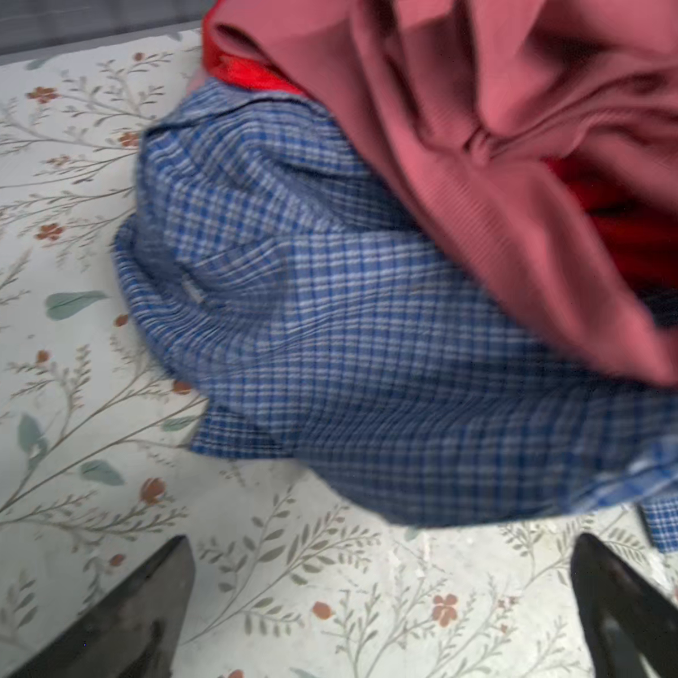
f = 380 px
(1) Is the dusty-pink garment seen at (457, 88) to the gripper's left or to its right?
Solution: right
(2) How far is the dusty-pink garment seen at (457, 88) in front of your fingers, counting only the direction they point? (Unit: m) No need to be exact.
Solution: 0.10 m
